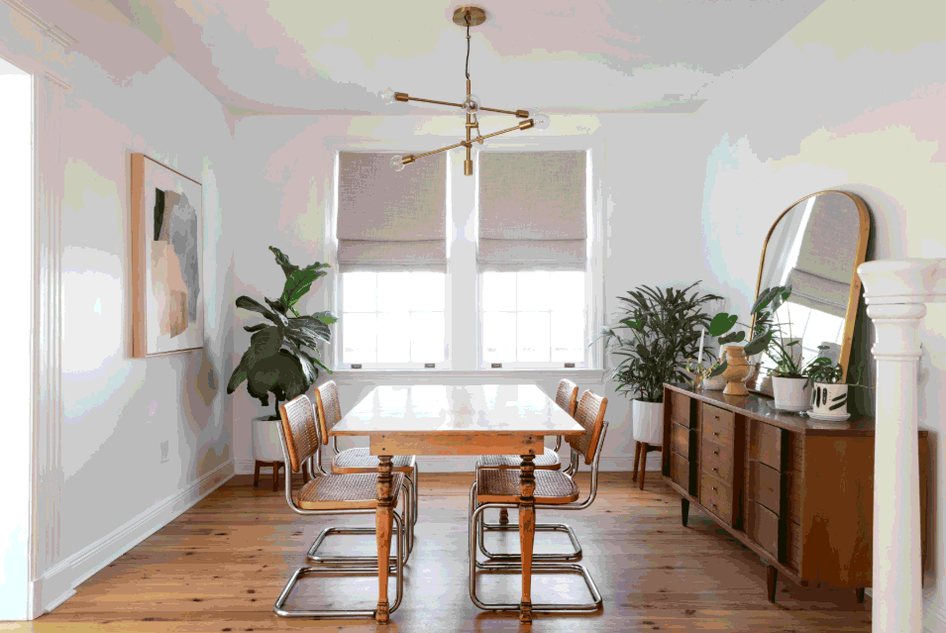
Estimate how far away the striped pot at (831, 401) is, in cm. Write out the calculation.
Opposite edges: (807, 414), (849, 414)
Actual size ≈ 18.0 cm
Apparent size = 849 − 807 = 42 px
Focal length ≈ 590 px
Distance from the camera = focal length × actual size ÷ apparent size = 590 × 18.0 ÷ 42 = 252.9 cm
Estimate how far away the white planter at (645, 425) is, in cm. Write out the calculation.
Opposite edges: (647, 401), (648, 443)
Actual size ≈ 32.2 cm
Apparent size = √((648 − 647)² + (443 − 401)²) = 42 px
Distance from the camera = focal length × actual size ÷ apparent size = 590 × 32.2 ÷ 42 = 452.3 cm
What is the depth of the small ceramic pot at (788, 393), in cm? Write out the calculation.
Opposite edges: (773, 393), (809, 393)
Actual size ≈ 17.1 cm
Apparent size = 809 − 773 = 36 px
Distance from the camera = focal length × actual size ÷ apparent size = 590 × 17.1 ÷ 36 = 280.2 cm
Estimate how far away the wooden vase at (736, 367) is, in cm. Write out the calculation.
Opposite edges: (738, 345), (735, 395)
Actual size ≈ 29.0 cm
Apparent size = √((738 − 735)² + (395 − 345)²) = 50 px
Distance from the camera = focal length × actual size ÷ apparent size = 590 × 29.0 ÷ 50 = 342.2 cm
